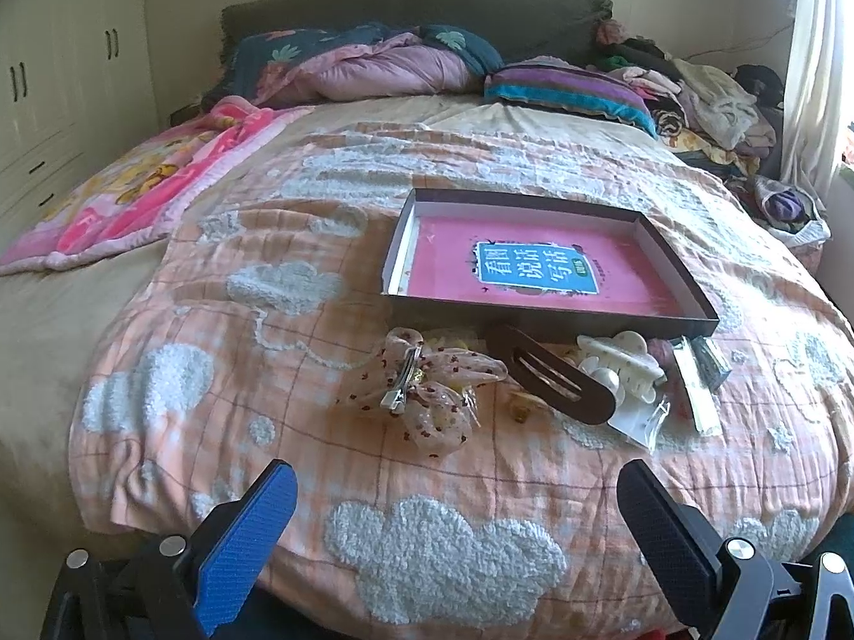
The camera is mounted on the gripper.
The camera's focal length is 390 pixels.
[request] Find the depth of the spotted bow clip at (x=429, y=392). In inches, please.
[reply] 9.6in from the camera.
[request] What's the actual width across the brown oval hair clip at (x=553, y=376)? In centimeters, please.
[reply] Maybe 3.1cm.
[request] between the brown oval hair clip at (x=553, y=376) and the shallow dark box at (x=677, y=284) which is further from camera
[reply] The shallow dark box is deeper.
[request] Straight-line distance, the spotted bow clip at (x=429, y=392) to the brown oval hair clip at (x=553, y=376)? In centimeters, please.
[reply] Roughly 8.9cm.
